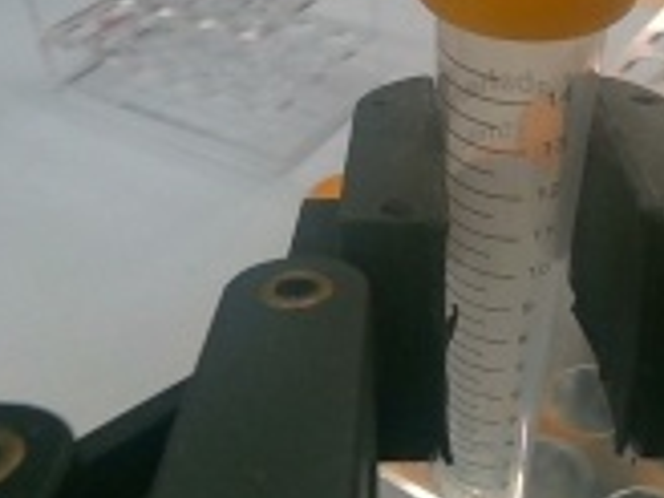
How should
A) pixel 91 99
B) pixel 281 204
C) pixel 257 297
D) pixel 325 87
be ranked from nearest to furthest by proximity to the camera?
1. pixel 257 297
2. pixel 281 204
3. pixel 325 87
4. pixel 91 99

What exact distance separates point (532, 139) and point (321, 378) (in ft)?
0.123

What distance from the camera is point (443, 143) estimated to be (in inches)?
3.64

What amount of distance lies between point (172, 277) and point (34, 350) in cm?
5.5

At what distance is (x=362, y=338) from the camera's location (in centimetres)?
6.9

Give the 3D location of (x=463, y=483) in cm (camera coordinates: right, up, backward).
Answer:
(2.1, -3.7, -14.2)

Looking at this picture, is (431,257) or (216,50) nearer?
(431,257)

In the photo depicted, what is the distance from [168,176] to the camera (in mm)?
407

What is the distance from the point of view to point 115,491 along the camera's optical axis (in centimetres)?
7.2

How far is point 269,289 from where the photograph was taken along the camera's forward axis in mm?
76

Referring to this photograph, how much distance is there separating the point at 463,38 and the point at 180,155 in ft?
1.131

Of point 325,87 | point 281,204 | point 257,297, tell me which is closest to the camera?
point 257,297

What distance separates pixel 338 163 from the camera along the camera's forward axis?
399mm

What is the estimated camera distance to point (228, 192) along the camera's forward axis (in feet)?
1.284

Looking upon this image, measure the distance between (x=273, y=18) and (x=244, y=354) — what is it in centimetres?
31.0

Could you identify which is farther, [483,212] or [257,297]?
[483,212]

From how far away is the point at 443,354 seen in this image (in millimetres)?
84

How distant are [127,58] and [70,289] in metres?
0.124

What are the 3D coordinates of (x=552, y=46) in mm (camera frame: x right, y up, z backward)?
(21, 19, -79)

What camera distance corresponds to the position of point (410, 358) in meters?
0.083

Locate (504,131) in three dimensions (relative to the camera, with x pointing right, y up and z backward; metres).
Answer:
(0.018, 0.012, -0.088)

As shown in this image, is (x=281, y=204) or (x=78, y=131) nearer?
(x=281, y=204)

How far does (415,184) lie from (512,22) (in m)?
0.018
